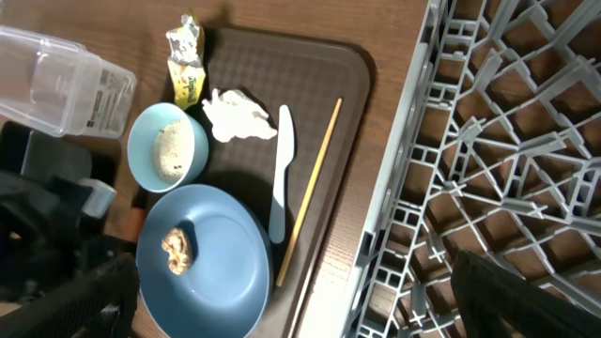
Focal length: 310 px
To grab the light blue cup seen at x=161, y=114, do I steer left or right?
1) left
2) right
1
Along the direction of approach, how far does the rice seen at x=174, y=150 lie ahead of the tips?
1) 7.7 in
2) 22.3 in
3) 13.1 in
3
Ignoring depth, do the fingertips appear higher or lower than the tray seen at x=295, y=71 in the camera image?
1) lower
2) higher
1
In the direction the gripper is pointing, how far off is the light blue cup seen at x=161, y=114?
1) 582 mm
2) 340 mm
2
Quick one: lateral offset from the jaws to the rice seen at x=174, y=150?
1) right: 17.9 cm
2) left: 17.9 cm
2
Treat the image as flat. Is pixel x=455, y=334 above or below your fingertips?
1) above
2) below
2
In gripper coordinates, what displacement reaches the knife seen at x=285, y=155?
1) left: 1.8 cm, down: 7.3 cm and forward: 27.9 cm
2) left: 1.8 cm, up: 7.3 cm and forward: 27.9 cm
1
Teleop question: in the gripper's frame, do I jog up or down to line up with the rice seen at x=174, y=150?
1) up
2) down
2
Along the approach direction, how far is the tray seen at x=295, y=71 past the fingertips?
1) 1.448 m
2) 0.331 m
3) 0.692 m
2
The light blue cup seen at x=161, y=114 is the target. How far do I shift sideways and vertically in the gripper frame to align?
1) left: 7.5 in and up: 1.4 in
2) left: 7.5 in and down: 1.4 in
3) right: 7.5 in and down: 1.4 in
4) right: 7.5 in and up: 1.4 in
2
